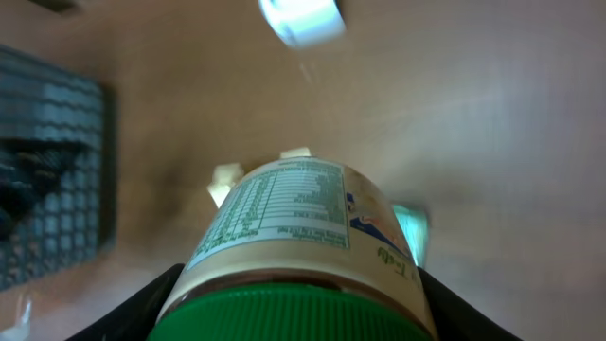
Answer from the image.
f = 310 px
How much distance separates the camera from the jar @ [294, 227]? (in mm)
72 millimeters.
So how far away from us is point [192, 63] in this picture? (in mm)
534 millimeters.
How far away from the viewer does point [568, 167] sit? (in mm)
304 millimeters.
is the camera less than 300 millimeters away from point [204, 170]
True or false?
False.
